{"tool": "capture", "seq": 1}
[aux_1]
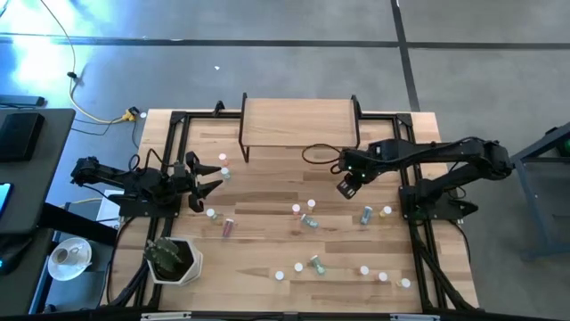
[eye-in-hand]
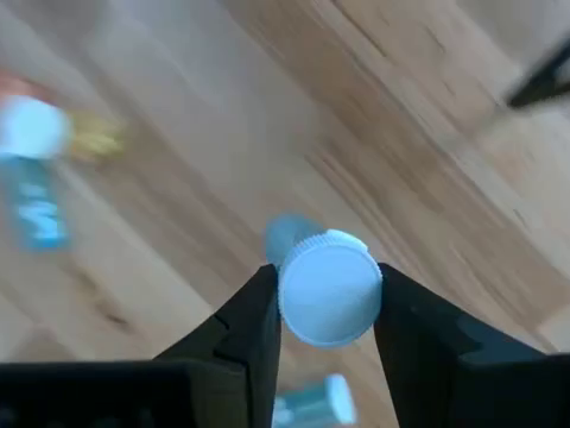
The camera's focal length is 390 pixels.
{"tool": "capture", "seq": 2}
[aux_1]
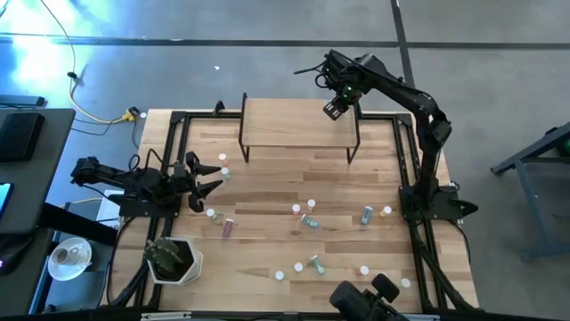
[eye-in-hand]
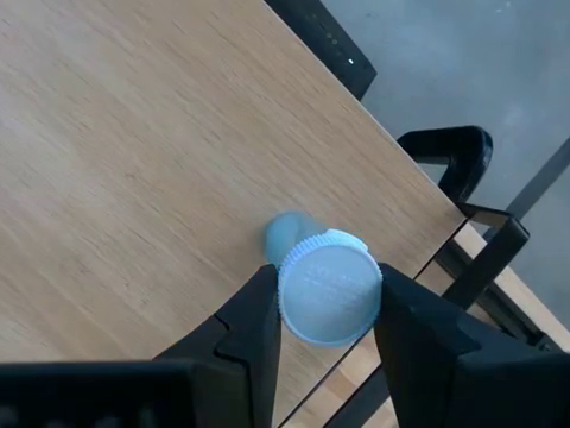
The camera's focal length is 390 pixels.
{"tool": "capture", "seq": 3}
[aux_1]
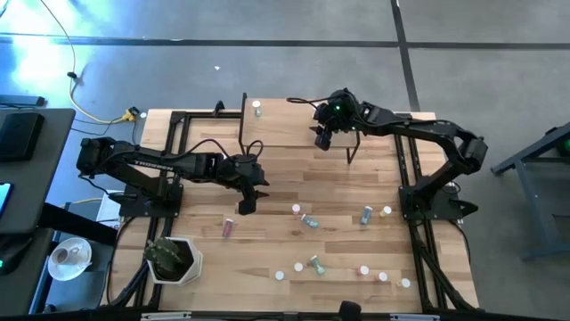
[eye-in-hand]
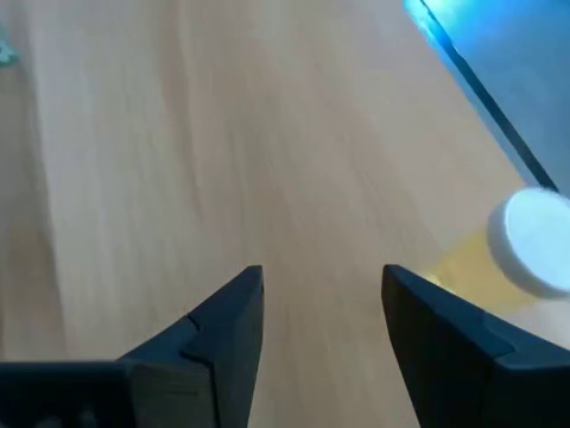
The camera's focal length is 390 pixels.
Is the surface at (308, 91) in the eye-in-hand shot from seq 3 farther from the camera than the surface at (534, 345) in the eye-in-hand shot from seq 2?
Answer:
no
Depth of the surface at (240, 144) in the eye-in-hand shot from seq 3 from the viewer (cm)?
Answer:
15.9
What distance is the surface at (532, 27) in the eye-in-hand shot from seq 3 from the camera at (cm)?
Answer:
204.3
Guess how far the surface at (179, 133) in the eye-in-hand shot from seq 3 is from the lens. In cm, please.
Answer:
15.6
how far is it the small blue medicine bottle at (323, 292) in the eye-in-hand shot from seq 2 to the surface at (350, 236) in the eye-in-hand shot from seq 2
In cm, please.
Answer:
1.5
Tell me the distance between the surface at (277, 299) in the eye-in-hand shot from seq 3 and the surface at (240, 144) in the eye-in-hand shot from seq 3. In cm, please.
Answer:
6.5
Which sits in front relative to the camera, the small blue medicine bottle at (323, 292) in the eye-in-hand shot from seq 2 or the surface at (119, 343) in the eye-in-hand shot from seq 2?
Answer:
small blue medicine bottle at (323, 292) in the eye-in-hand shot from seq 2
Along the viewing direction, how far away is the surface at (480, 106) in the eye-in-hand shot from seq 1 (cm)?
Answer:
21.0
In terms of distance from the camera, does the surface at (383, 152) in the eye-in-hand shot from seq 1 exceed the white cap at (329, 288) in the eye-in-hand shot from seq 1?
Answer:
yes
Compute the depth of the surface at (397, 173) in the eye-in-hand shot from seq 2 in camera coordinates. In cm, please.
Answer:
15.4
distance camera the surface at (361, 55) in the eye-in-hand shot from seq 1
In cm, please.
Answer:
21.2
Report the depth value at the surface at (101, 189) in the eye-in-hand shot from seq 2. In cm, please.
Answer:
13.7
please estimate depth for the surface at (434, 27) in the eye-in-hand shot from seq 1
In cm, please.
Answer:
20.7
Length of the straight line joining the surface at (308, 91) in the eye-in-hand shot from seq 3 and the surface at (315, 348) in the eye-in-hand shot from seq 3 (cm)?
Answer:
11.4
